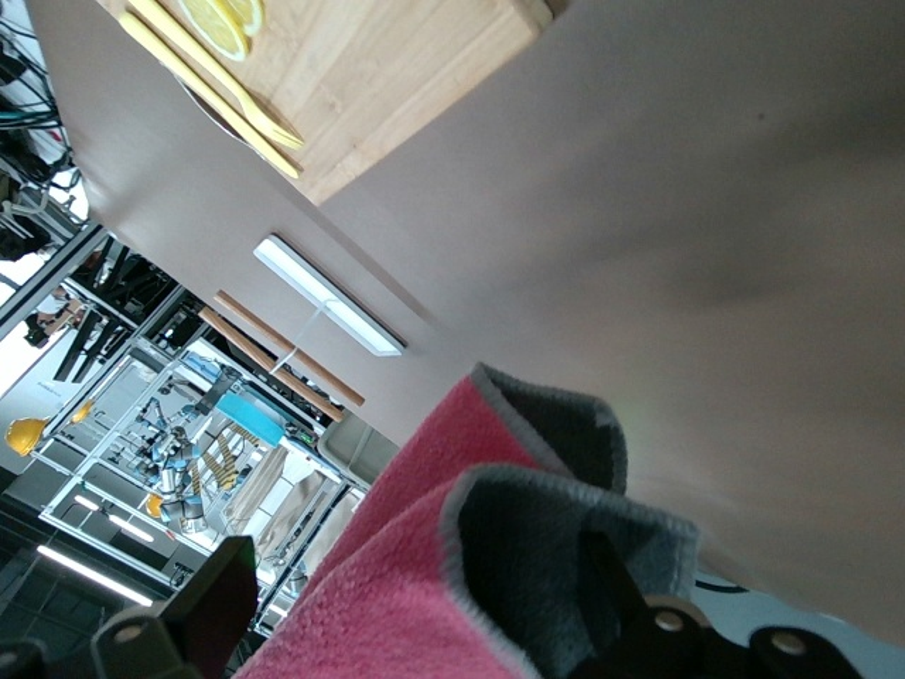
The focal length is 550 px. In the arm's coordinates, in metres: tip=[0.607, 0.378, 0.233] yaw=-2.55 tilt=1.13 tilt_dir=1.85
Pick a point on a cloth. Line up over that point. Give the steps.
Cloth: at (450, 579)
Going straight down, the gripper lands at: (472, 456)
Offset right in the picture ≈ 0.014 m, ignoring height (the point only appears left of the landing spot because of the viewpoint)
Offset up in the picture ≈ 0.040 m, ignoring height (the point only appears below the landing spot because of the viewpoint)
Picture right, in the arm's axes = (cos(yaw), sin(yaw)) = (cos(-2.55), sin(-2.55)) = (-0.830, -0.558)
Picture up, in the arm's axes = (-sin(yaw), cos(yaw)) = (0.558, -0.830)
Move = offset right · picture right + offset up · picture up = 0.014 · (-0.830, -0.558) + 0.040 · (0.558, -0.830) = (0.011, -0.041) m
Goal = tip + move = (0.607, 0.378) + (0.011, -0.041) = (0.618, 0.337) m
Distance to move = √(0.011² + (-0.041)²) = 0.042 m
Lined up already (within 0.02 m)? 0.042 ≥ 0.02, so no
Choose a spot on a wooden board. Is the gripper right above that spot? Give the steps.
Wooden board: at (357, 74)
Going straight down, the gripper lands at: (472, 456)
Offset right in the picture ≈ -0.192 m
Offset up in the picture ≈ -0.071 m, ignoring height (the point only appears above the landing spot because of the viewpoint)
Picture right, in the arm's axes = (cos(yaw), sin(yaw)) = (cos(-2.55), sin(-2.55)) = (-0.830, -0.558)
Picture up, in the arm's axes = (-sin(yaw), cos(yaw)) = (0.558, -0.830)
Move = offset right · picture right + offset up · picture up = -0.192 · (-0.830, -0.558) + (-0.071) · (0.558, -0.830) = (0.120, 0.166) m
Goal = tip + move = (0.607, 0.378) + (0.120, 0.166) = (0.727, 0.544) m
Distance to move = √(0.120² + 0.166²) = 0.205 m
Lined up (within 0.02 m)? 0.205 ≥ 0.02, so no
